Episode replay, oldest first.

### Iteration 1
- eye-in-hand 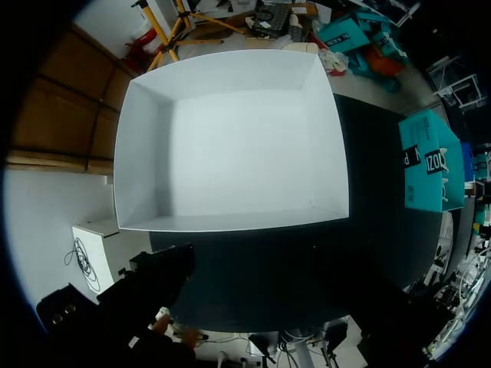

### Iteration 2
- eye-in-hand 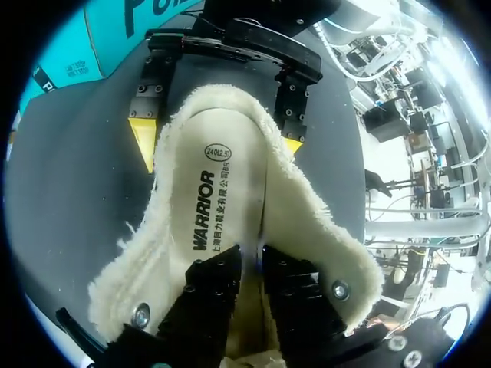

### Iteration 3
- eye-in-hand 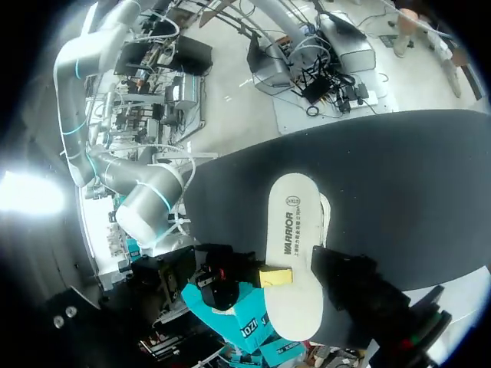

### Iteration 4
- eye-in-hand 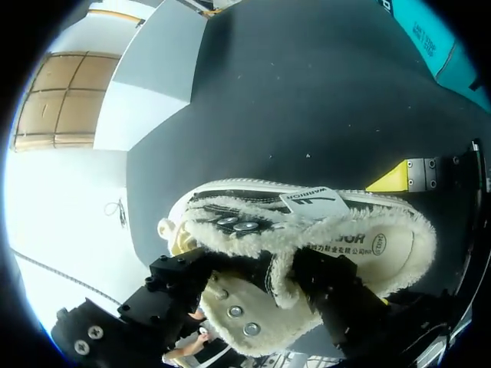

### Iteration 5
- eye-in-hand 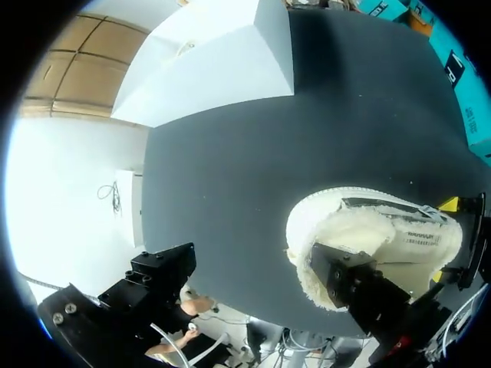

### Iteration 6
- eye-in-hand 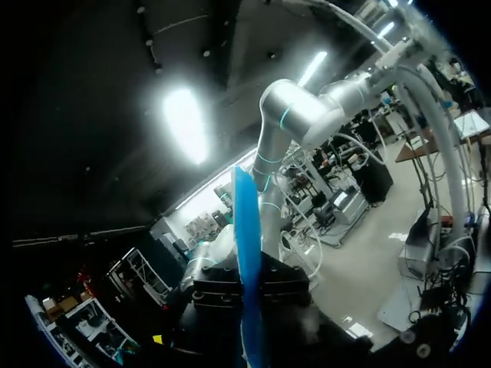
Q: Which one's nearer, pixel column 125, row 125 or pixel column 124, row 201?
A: Pixel column 125, row 125.
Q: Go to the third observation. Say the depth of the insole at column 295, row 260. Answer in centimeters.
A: 17.2 cm.
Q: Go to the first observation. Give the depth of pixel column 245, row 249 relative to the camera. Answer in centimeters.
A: 34.5 cm.
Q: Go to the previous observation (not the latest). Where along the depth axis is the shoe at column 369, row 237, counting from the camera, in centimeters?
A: 15.0 cm.
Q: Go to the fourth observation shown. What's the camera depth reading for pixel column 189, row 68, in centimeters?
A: 21.2 cm.
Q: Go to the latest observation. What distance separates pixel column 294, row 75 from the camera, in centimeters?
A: 267.1 cm.
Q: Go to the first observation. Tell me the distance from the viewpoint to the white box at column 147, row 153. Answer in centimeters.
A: 30.3 cm.
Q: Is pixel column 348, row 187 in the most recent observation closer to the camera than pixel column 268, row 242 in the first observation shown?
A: No.
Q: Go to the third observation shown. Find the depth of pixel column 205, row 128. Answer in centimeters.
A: 163.8 cm.
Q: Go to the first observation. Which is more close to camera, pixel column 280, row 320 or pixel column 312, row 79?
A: Pixel column 312, row 79.
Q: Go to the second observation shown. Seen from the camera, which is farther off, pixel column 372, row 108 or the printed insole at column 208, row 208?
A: Pixel column 372, row 108.
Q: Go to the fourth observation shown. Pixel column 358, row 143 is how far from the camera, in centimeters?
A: 11.3 cm.
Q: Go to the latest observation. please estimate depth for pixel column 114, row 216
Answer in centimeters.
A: 253.3 cm.
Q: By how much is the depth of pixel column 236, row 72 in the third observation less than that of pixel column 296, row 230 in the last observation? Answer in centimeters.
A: 119.9 cm.
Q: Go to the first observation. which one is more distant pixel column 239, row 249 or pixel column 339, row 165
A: Pixel column 239, row 249.
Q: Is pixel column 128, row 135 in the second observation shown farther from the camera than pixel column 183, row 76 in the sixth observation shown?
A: No.
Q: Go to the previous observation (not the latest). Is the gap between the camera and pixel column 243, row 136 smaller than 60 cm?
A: Yes.
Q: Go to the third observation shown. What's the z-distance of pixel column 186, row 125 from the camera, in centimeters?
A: 180.4 cm.
